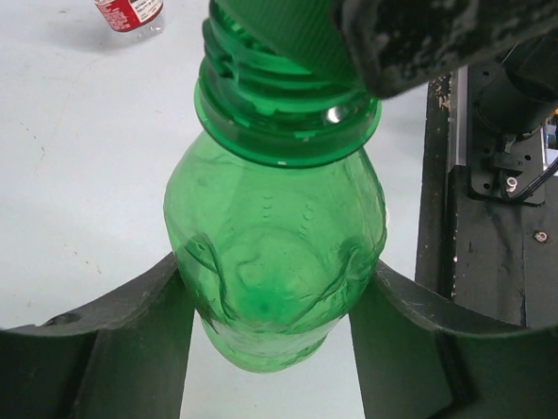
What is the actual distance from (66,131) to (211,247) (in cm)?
38.3

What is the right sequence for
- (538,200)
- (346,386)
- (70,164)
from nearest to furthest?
(346,386) → (538,200) → (70,164)

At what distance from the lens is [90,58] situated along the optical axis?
434mm

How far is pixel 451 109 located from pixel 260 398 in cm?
35.3

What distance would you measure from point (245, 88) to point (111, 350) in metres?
0.055

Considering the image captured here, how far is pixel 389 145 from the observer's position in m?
0.383

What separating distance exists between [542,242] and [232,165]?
14.16 inches

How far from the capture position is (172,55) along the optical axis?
0.432 meters

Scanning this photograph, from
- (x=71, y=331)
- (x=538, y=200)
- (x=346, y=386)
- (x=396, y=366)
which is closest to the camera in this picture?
(x=71, y=331)

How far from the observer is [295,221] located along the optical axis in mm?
85

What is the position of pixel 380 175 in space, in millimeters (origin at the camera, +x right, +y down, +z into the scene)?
(102, -34, 371)

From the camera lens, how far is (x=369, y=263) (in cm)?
10.3

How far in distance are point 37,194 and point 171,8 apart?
28.0 cm

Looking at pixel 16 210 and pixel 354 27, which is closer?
pixel 354 27

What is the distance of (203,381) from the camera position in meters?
0.302

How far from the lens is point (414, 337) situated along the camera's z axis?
7.6 cm

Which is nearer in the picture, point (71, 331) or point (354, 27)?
point (354, 27)

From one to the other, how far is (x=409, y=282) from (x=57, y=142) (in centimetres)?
40.8

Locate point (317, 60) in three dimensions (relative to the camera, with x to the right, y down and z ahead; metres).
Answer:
(0.005, -0.020, 0.050)

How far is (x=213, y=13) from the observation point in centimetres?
6.2

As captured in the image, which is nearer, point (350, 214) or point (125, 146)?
point (350, 214)

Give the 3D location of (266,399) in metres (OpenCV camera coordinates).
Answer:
(-0.010, 0.153, 0.296)

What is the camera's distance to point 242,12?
2.04 inches
